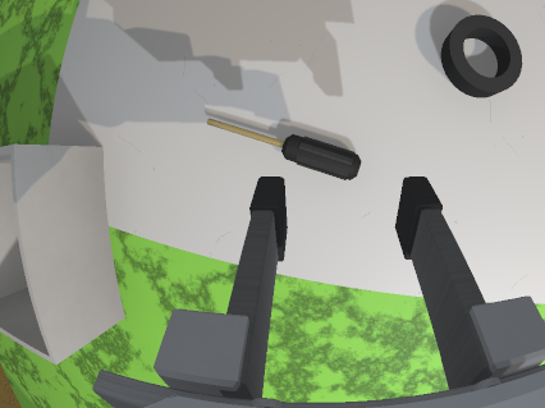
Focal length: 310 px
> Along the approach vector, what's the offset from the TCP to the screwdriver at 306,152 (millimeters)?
65
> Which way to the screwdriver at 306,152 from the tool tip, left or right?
left
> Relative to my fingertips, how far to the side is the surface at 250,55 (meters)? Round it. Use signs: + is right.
-0.05
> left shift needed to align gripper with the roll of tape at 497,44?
no
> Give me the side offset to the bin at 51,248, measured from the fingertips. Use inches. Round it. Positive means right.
-7
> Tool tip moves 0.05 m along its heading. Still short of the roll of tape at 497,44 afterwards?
yes
